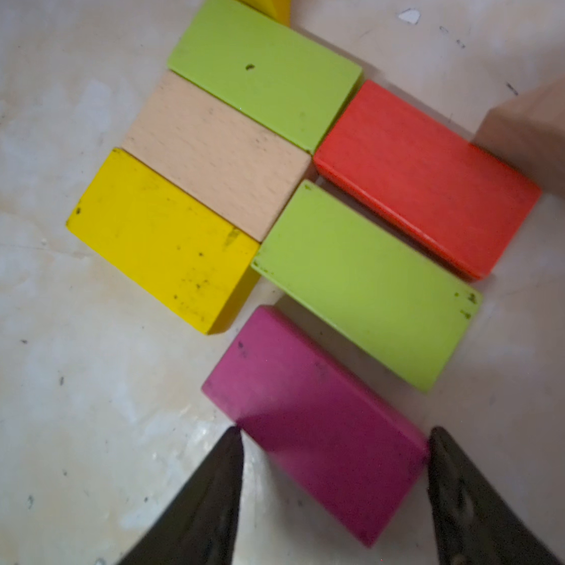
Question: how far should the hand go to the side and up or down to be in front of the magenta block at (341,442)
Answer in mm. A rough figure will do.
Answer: Right by 3 mm / up by 7 mm.

